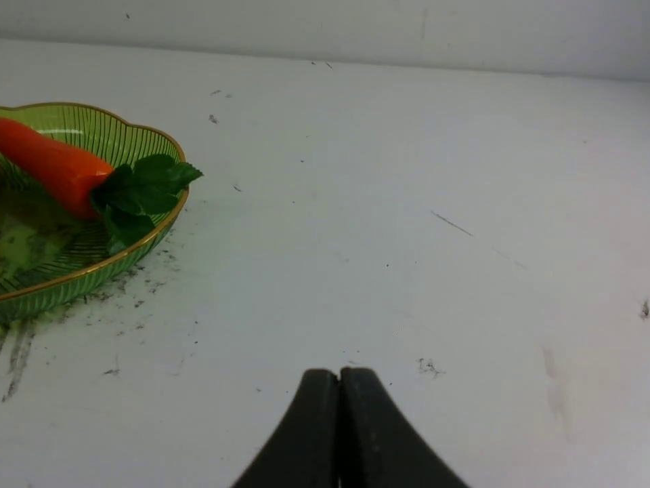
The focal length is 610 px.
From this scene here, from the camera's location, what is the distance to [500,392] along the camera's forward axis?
0.317 m

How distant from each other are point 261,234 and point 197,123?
0.189 metres

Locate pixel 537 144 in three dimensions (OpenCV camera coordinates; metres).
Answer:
(0.198, -0.093, 0.578)

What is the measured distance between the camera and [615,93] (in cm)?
70.4

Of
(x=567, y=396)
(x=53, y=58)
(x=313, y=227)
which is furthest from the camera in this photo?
(x=53, y=58)

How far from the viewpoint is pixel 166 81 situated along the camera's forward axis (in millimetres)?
638

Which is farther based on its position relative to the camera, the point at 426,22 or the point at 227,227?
the point at 426,22

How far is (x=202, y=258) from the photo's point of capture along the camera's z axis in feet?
1.288

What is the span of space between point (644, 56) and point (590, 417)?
56.8 centimetres

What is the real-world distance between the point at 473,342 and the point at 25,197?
1.046ft

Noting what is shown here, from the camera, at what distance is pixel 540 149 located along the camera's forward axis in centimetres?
57.0

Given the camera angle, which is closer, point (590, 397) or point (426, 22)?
point (590, 397)

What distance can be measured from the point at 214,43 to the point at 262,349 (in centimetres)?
49.1

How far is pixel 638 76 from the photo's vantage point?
2.429 ft

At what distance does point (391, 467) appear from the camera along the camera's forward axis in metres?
0.080

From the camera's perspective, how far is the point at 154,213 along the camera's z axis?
38.0 cm

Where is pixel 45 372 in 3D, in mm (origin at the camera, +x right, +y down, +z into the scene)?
(-139, 64, 305)

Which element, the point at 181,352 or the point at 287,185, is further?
the point at 287,185

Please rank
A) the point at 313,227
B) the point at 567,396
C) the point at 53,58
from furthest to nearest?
1. the point at 53,58
2. the point at 313,227
3. the point at 567,396

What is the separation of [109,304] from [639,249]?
36.0cm

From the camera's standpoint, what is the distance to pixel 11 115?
46.1 centimetres

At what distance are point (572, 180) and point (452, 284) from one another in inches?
7.84

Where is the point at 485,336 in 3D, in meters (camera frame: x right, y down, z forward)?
(0.092, 0.053, 0.352)
